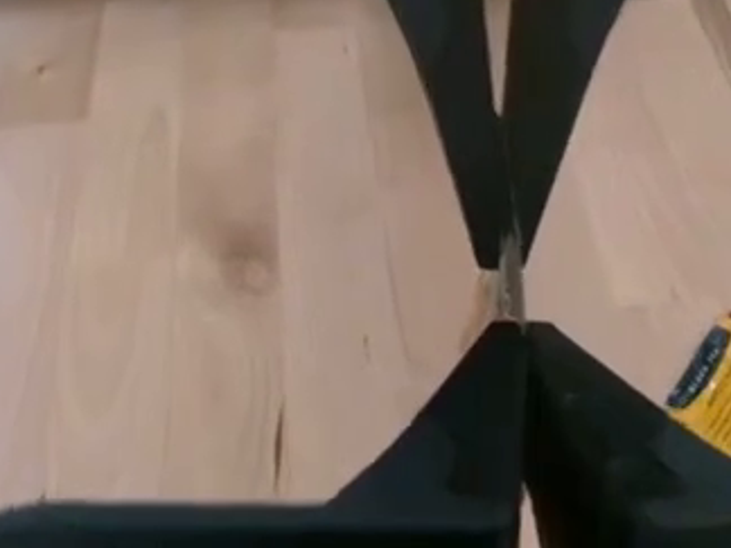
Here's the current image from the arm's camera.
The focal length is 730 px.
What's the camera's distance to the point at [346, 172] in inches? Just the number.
13.8
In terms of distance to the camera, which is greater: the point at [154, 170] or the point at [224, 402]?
point at [154, 170]
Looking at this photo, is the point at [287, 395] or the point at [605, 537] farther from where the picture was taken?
point at [287, 395]
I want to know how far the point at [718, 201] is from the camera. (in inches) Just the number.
12.9
